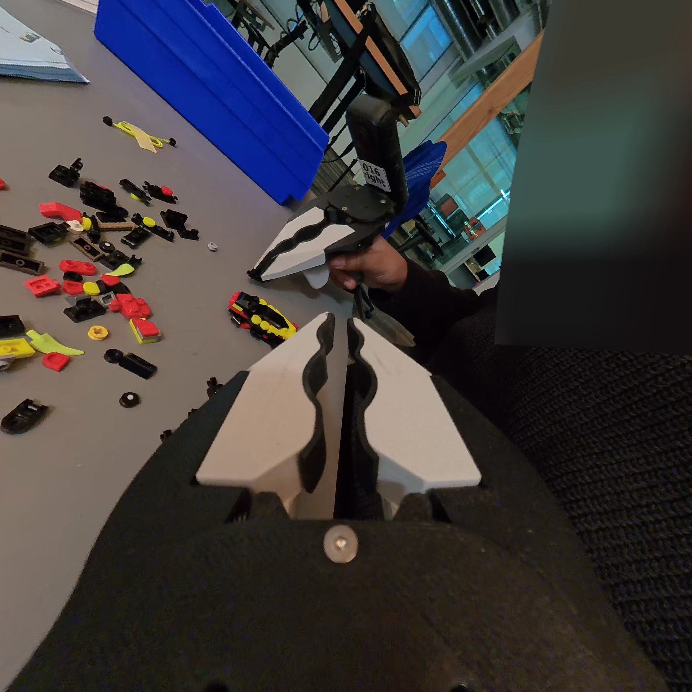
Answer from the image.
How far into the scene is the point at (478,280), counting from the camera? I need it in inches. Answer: roughly 185.9 inches
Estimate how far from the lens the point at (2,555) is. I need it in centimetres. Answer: roughly 9.7 centimetres
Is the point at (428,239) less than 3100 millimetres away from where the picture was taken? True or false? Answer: true
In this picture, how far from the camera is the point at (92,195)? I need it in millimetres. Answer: roughly 196 millimetres
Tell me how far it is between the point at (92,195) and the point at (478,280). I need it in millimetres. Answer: roughly 5179 millimetres
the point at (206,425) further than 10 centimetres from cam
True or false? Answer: false
